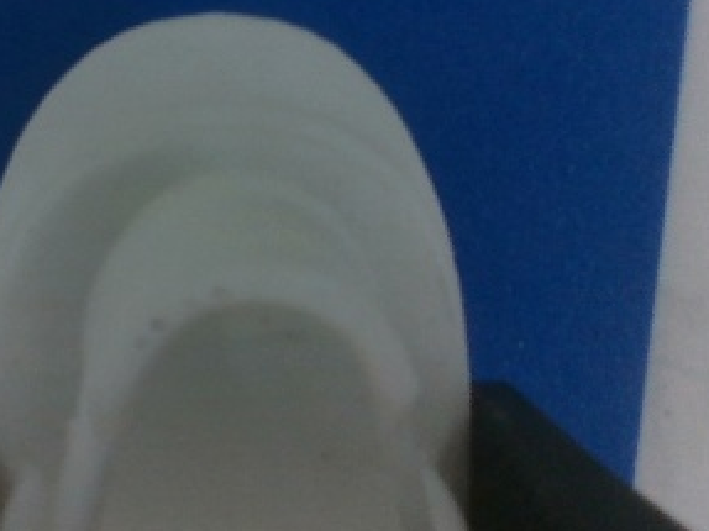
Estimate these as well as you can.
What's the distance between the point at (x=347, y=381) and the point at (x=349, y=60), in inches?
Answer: 2.0 in
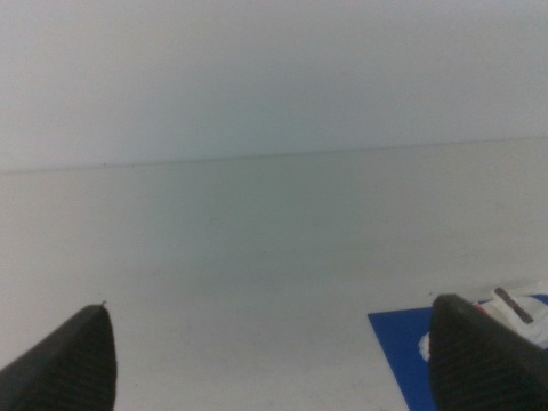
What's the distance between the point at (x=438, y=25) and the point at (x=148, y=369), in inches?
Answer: 19.6 in
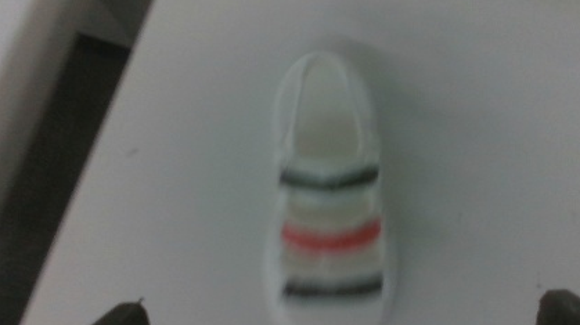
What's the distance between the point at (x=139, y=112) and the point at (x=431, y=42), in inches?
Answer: 5.7 in
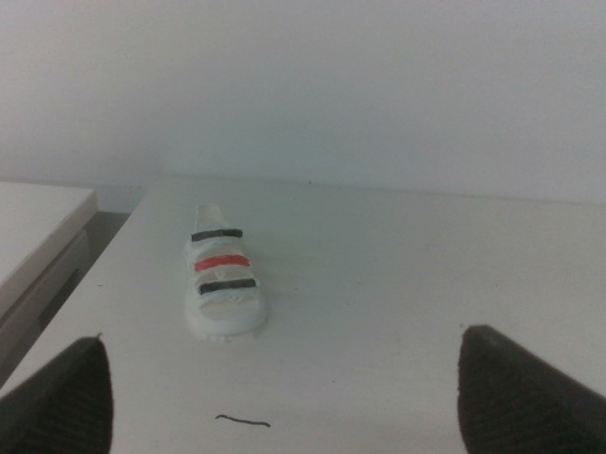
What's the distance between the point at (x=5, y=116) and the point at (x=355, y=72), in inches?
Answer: 15.6 in
